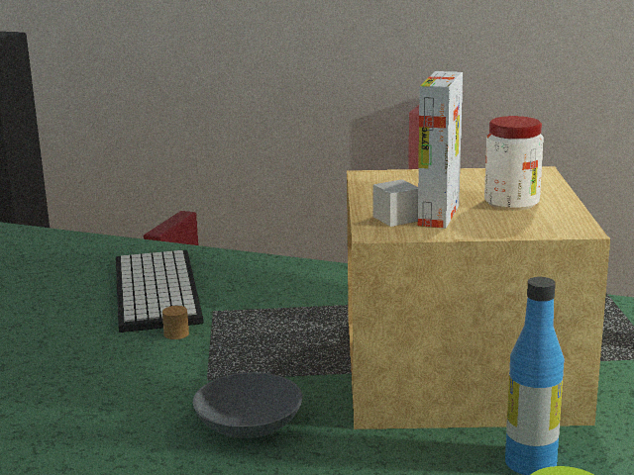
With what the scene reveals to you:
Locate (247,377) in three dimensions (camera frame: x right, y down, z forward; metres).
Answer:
(-0.093, 0.186, 1.338)

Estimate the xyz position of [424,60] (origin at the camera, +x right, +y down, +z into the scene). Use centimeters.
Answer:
(40.3, -66.2, 377.9)

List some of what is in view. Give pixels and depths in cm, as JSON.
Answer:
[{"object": "cylinder", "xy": [175, 322], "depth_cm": 151.7}, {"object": "bowl", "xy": [248, 404], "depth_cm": 132.5}]

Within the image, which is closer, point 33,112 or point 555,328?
point 555,328

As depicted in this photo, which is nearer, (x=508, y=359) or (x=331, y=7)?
(x=508, y=359)

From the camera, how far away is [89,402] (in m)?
1.352

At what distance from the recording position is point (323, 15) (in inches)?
152.37

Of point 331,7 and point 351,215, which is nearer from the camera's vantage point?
point 351,215

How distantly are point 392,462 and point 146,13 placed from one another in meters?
3.288

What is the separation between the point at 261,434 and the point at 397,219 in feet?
1.025

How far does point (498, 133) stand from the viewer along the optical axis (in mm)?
1260

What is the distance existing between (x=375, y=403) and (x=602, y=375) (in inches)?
13.64

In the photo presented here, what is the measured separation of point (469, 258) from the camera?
119.1 centimetres

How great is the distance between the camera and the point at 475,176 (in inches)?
56.21

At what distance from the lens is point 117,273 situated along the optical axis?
1744mm

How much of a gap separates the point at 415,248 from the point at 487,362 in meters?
0.176

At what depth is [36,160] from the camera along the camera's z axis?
107.01 inches

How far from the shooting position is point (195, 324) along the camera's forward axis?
61.88 inches
